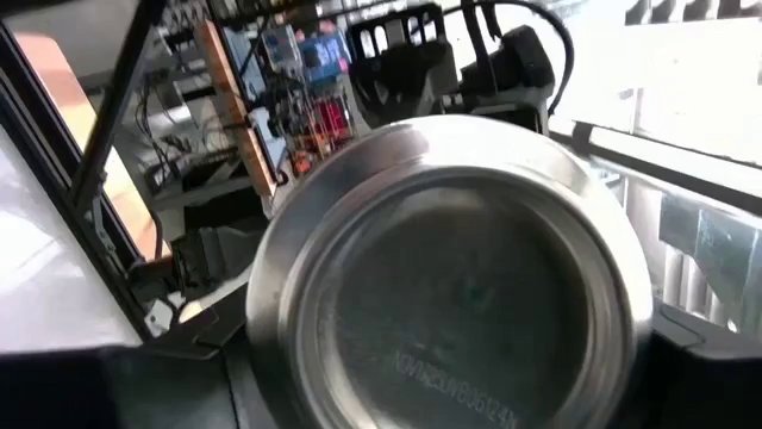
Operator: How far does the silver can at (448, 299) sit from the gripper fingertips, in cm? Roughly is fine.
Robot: 4 cm
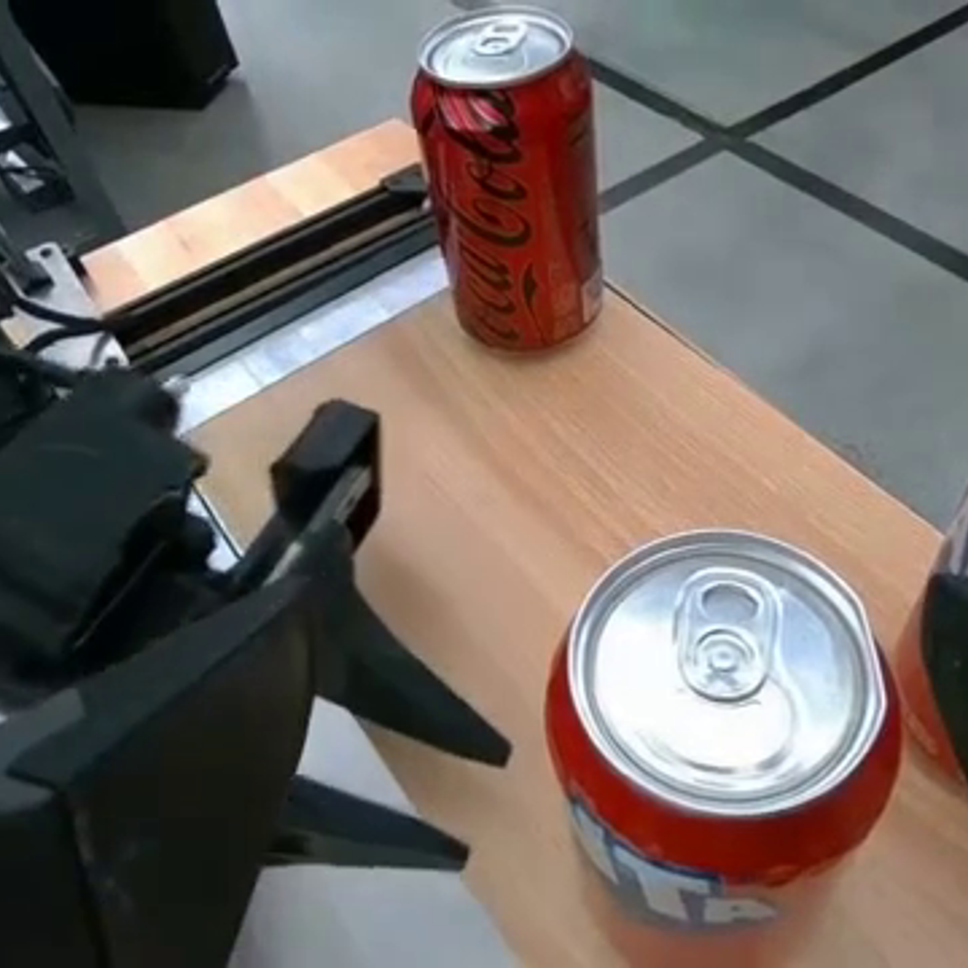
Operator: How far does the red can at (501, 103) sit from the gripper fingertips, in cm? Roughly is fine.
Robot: 23 cm
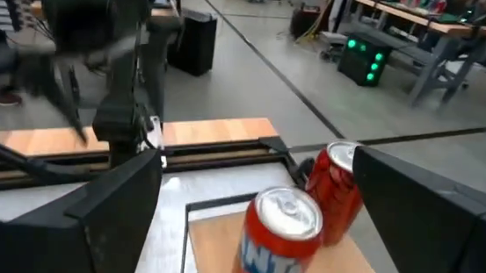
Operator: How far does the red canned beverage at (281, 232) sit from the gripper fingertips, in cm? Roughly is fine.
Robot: 13 cm
